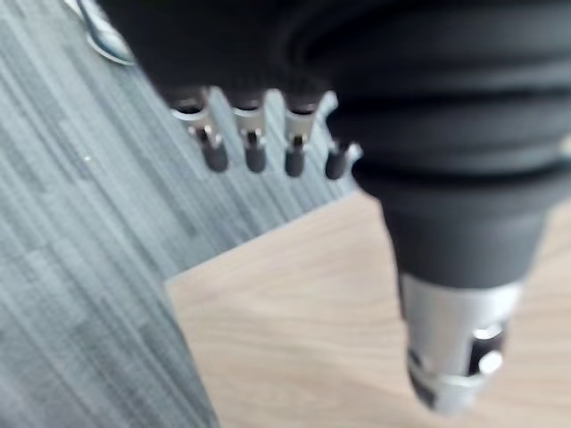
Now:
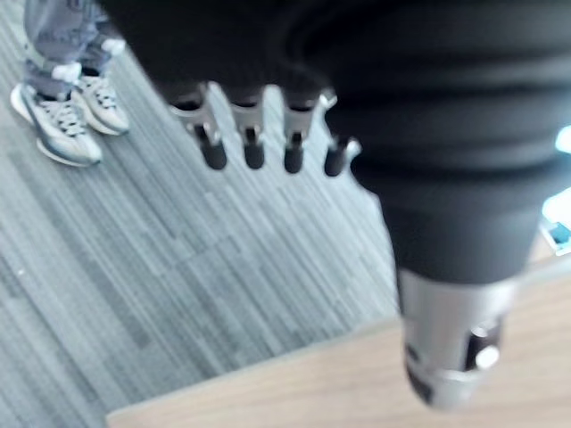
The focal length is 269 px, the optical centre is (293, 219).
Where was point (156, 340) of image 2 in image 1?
[203, 233]
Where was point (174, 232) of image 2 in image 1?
hidden
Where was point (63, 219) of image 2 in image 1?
[117, 116]
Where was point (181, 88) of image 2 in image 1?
on the gripper
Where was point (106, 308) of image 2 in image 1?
[160, 200]
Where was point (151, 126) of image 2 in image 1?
hidden
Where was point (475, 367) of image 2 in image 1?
on the gripper
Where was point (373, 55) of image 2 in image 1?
on the gripper
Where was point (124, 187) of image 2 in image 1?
hidden
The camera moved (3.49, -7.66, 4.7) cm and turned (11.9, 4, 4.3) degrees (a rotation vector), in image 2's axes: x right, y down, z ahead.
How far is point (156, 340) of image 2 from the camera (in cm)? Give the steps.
In image 1: (203, 233)
Lens distortion: small
Without the rotation = (203, 233) rotated by (-11.9, -4, -4.3) degrees = (181, 300)
Disparity in y = 300 - 340 = -40 px
Pixels from centre = 300 - 219 = 81 px
Depth = (focal length · move down - pixels from centre · move ahead) / disparity = (269 · (-7.66) - 81 · 4.7) / (-40) = (-2060.54 - 380.7) / (-40) = -2441.24 / (-40) = 61.0 cm
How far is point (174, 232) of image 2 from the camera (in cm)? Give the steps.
In image 1: hidden, so can't triangulate
Depth by eye ≈ 76.9 cm
